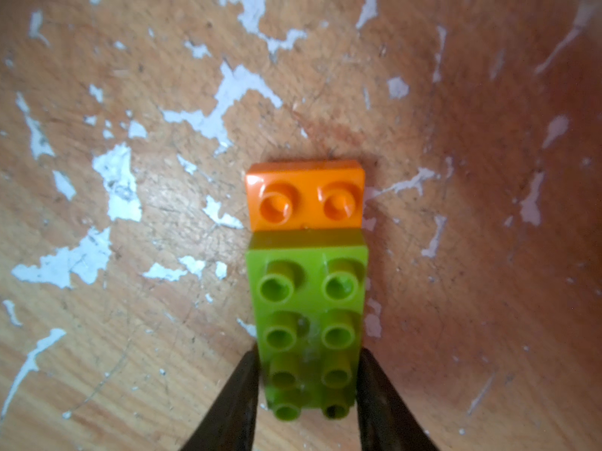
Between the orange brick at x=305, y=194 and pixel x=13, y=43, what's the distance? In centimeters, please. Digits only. 9.4
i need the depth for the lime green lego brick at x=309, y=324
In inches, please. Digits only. 3.1
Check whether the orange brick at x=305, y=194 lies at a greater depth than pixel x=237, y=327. No
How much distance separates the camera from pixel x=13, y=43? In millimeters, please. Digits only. 73
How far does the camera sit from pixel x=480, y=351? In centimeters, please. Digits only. 9.8
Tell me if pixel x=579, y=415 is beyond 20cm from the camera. No
